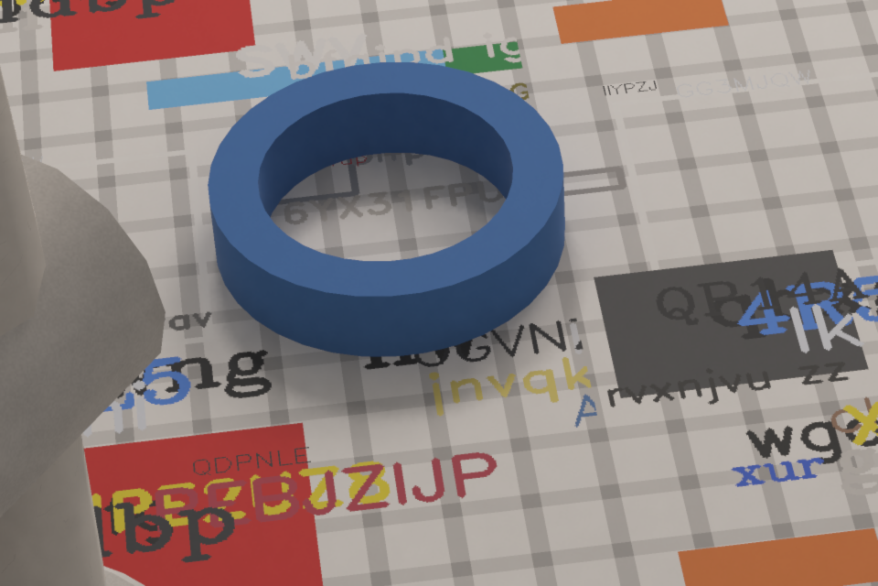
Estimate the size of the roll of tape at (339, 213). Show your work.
True size ≈ 10.4 cm
Edges: (213, 228), (564, 189)
Apparent size = √((564 − 213)² + (228 − 189)²) = 353 px
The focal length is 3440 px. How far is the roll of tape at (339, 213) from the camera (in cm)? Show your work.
Depth = focal length × true size ÷ apparent size = 3440 × 10.4 ÷ 353 = 101.3 cm
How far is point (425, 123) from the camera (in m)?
1.056
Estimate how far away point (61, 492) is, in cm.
80.5
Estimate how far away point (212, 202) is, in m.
1.017
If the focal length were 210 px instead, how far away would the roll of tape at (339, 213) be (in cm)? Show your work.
Depth = focal length × true size ÷ apparent size = 210 × 10.4 ÷ 353 = 6.2 cm
